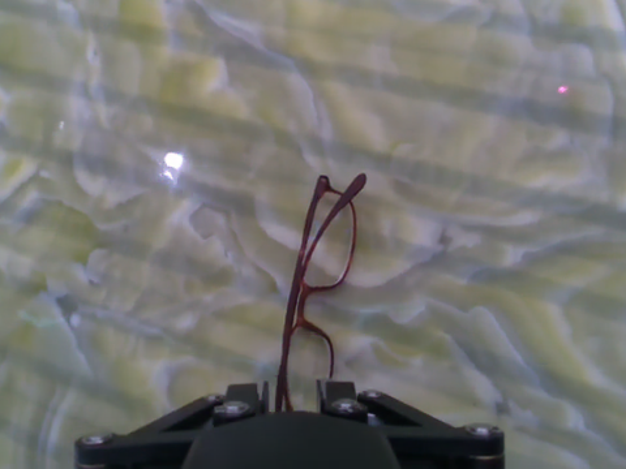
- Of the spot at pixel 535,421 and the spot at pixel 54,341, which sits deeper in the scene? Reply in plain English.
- The spot at pixel 54,341 is further away.
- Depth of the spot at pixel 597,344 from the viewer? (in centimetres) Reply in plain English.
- Its depth is about 26.4 cm.
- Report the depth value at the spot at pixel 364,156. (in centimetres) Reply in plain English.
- Depth: 29.5 cm.
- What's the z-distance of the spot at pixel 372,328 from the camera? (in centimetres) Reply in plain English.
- Roughly 28.9 cm.
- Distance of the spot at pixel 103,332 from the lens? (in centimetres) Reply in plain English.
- Looks like 32.4 cm.
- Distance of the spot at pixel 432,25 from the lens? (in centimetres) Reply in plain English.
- Roughly 29.2 cm from the viewpoint.
